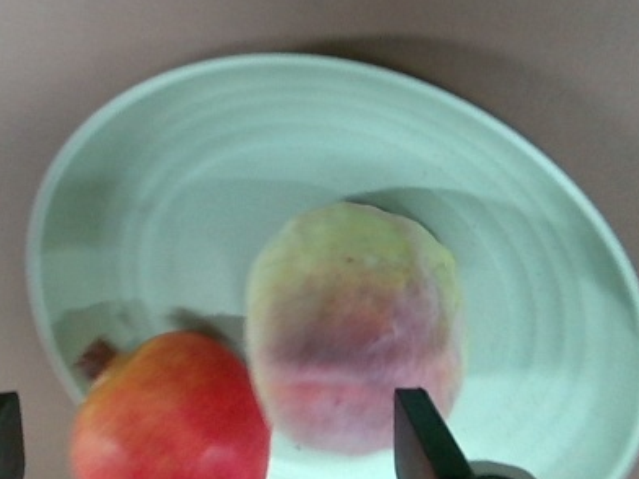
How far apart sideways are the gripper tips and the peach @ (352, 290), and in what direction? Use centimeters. I'd say 4.3 centimeters to the right.
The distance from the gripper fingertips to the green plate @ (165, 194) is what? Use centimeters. Estimated at 10.6 centimeters.
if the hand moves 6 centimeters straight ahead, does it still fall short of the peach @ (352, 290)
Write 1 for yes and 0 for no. 0
